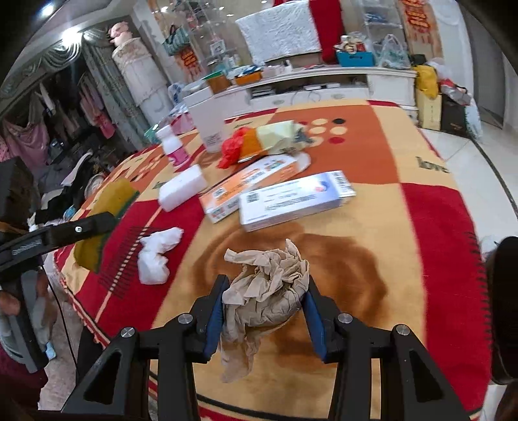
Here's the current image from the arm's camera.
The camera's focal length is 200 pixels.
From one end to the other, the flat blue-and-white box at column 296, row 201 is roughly 129 millimeters.
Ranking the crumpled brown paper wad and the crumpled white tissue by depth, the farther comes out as the crumpled white tissue.
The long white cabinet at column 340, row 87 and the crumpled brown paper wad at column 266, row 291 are 1818 millimeters apart.
